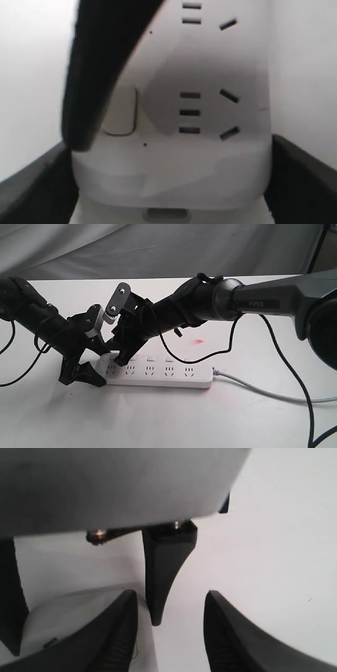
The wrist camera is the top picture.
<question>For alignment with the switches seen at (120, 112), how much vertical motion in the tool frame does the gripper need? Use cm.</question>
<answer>Up 2.8 cm</answer>
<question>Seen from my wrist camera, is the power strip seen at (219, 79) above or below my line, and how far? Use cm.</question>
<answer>Up 3.7 cm</answer>
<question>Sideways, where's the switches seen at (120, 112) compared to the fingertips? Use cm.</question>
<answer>Left 1.8 cm</answer>
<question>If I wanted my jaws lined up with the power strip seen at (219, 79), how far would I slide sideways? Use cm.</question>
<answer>Right 1.7 cm</answer>
